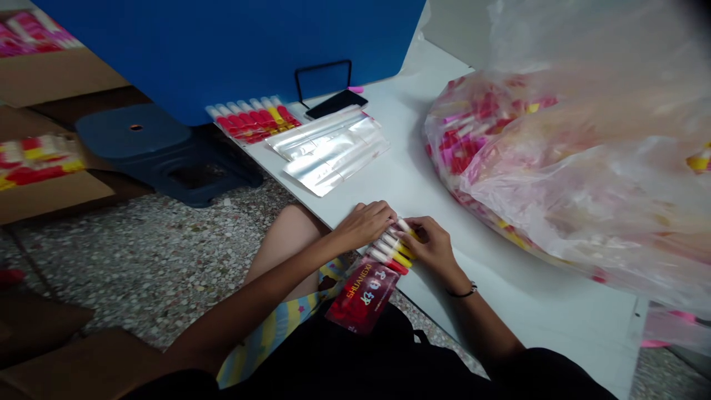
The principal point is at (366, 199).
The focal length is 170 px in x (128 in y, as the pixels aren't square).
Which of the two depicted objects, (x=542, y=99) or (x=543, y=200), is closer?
(x=543, y=200)

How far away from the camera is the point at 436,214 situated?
1.197 ft

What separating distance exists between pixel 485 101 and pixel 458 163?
6.39 inches

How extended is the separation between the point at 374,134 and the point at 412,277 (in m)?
0.386

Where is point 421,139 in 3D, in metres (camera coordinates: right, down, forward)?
(0.142, -0.206, 0.452)

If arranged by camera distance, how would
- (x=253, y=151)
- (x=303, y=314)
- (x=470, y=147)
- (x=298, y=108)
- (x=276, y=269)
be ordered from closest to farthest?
(x=276, y=269) < (x=303, y=314) < (x=470, y=147) < (x=253, y=151) < (x=298, y=108)

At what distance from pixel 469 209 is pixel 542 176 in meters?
0.147

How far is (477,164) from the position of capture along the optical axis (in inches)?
10.70

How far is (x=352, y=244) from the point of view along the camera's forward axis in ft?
0.875

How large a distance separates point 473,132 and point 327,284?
467 mm

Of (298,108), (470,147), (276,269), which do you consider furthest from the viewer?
(298,108)

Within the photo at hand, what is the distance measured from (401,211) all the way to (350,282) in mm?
190

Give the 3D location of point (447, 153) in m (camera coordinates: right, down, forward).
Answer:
(0.162, -0.120, 0.347)

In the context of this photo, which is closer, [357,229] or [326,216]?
[357,229]

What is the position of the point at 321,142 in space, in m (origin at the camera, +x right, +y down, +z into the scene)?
(-0.090, -0.151, 0.351)

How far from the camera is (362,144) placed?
1.227 ft

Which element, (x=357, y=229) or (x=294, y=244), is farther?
(x=294, y=244)

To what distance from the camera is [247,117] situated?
0.321 meters

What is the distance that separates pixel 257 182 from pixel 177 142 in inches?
16.18

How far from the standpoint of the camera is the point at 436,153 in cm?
36.6

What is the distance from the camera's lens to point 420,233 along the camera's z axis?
33.3cm

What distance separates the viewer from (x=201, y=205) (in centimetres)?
86.8

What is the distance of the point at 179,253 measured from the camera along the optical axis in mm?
804
